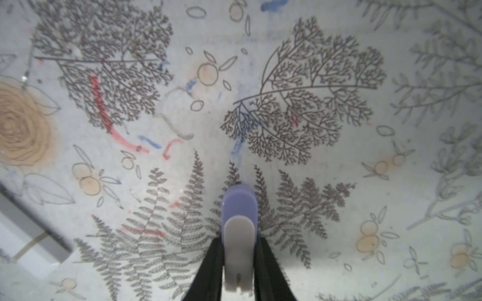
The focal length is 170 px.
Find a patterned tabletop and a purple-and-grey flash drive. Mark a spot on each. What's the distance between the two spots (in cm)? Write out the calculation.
Patterned tabletop: at (364, 198), depth ≈ 9.0 cm
Purple-and-grey flash drive: at (238, 203), depth ≈ 8.4 cm
Difference across the image ≈ 6.8 cm
Depth difference = 9.0 − 8.4 = 0.6 cm
Total distance = √(difference across the image² + depth difference²) = √(6.8² + 0.6²) = 6.8 cm
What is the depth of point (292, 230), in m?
0.10
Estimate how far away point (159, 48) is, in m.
0.07
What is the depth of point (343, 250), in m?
0.10
